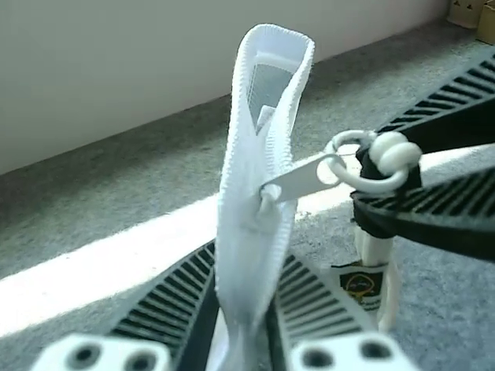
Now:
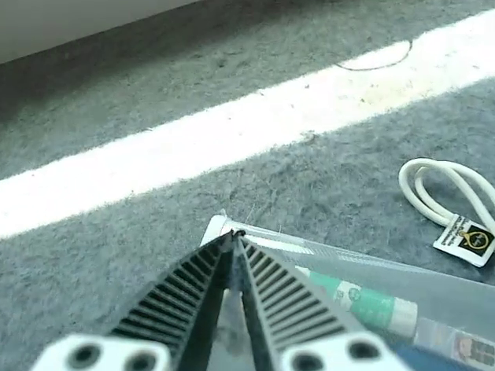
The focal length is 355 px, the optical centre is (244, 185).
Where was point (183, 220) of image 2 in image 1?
hidden
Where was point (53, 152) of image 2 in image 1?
[84, 236]
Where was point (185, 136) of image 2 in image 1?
[198, 217]
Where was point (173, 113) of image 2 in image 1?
[187, 198]
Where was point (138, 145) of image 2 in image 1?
[158, 228]
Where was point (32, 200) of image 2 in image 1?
[67, 280]
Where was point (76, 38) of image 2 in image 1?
[103, 137]
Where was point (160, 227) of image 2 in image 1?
hidden
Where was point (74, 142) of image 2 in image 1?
[103, 227]
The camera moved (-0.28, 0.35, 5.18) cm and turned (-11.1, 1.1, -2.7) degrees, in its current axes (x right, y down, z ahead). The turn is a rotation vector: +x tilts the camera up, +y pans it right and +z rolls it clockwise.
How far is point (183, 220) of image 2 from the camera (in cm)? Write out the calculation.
Same point in image 1: hidden, so can't triangulate
Estimated depth ≈ 26.1 cm
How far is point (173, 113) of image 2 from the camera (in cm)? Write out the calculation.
Same point in image 1: (187, 198)
Lens distortion: small
With the camera's turn undone = (187, 198) rotated by (11.1, -1.1, 2.7) degrees = (180, 126)
Shift in y = 126 - 113 = 13 px
Pixels from centre = 126 - 185 = -59 px
Depth = (focal length × move down - pixels from centre × move ahead) / shift = (355 × 0.35 - (-59) × 5.18) / 13 = (124.25 - (-305.62)) / 13 = 429.87 / 13 = 33.1 cm
